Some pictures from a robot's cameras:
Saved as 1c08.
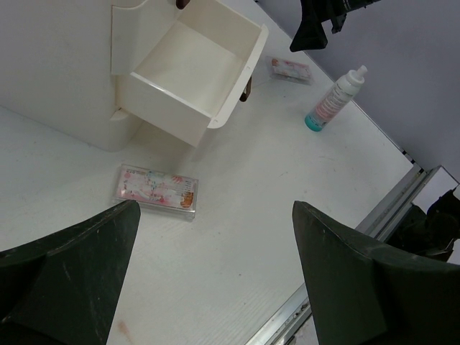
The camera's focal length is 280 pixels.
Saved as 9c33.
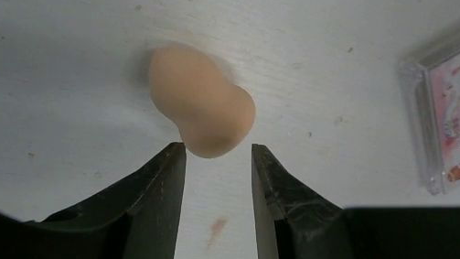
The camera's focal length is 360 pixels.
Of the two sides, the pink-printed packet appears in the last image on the right.
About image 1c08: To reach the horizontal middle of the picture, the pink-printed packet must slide right.
